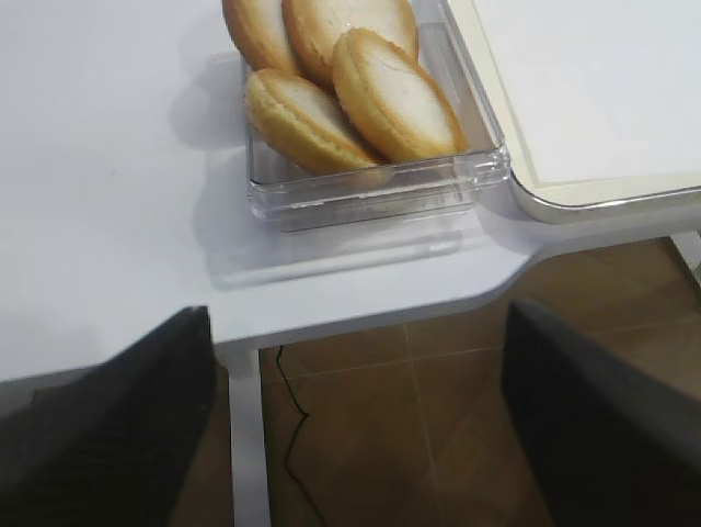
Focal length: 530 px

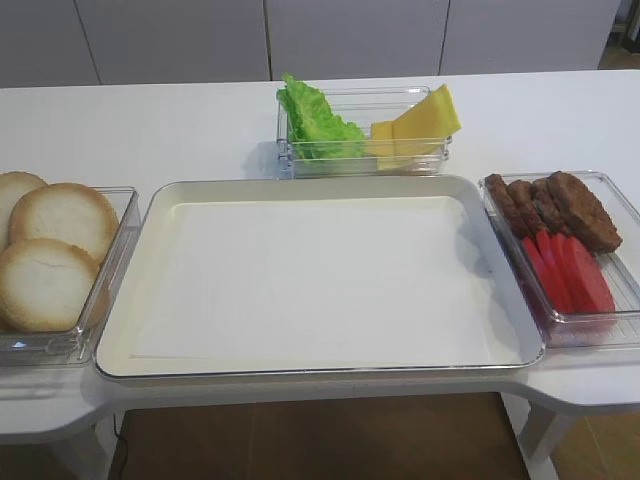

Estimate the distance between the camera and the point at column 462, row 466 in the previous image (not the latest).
The range from the camera to the point at column 462, row 466 in the previous image (not the latest) is 42 inches.
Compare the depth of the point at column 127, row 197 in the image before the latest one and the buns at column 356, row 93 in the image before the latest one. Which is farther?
Of the pair the point at column 127, row 197 in the image before the latest one and the buns at column 356, row 93 in the image before the latest one, the one farther out is the point at column 127, row 197 in the image before the latest one.
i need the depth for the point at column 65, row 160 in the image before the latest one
The point at column 65, row 160 in the image before the latest one lies at roughly 14 inches from the camera.
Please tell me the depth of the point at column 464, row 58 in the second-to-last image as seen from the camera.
Judging by eye, the point at column 464, row 58 in the second-to-last image is 13 inches from the camera.
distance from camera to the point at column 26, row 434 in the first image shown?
The point at column 26, row 434 in the first image shown lies at roughly 3 inches from the camera.
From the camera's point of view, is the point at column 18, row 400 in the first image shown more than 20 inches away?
No
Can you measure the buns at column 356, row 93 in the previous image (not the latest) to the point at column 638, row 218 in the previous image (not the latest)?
distance from the buns at column 356, row 93 in the previous image (not the latest) to the point at column 638, row 218 in the previous image (not the latest) is roughly 7 inches
